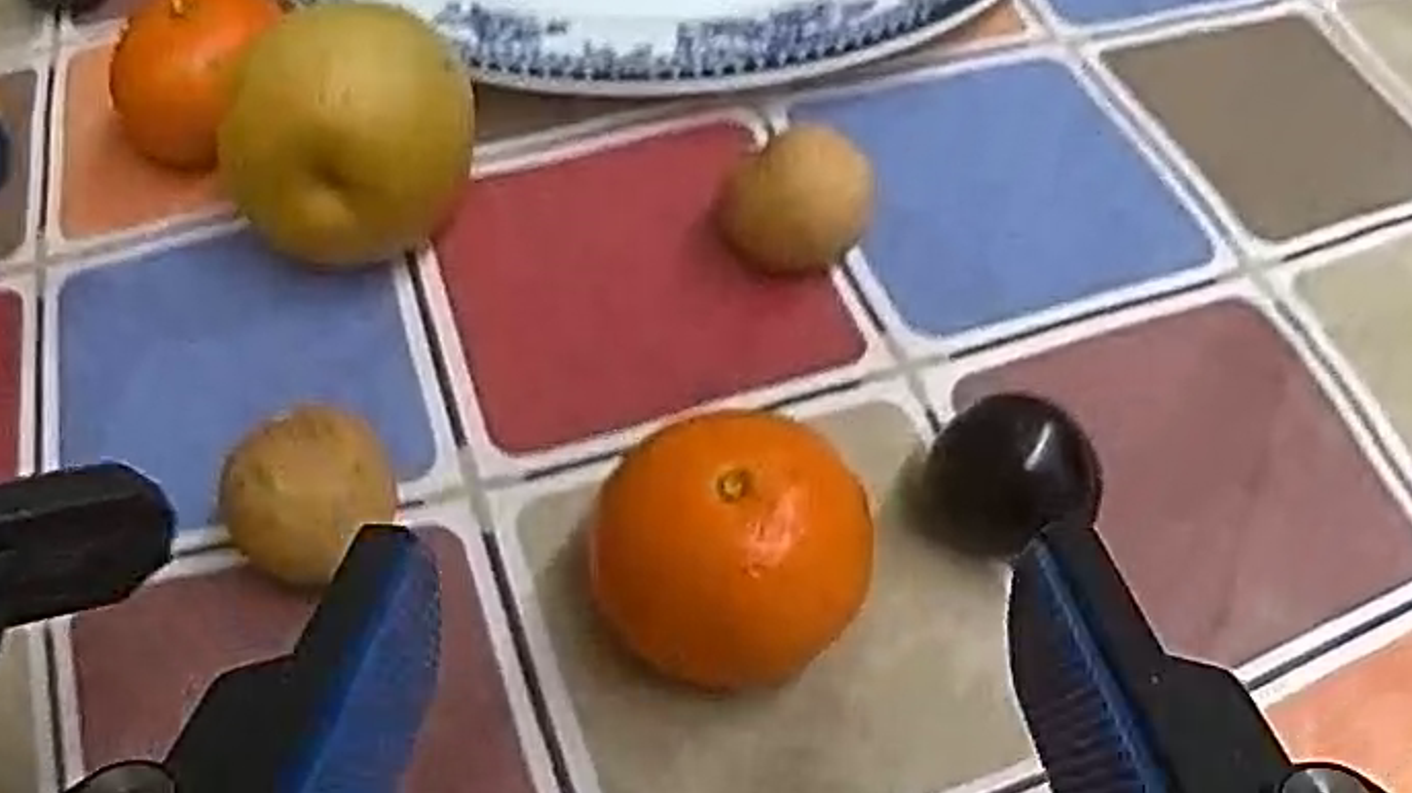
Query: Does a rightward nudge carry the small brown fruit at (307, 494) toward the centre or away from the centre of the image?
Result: toward the centre
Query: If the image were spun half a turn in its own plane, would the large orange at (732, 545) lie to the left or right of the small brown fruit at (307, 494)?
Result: left
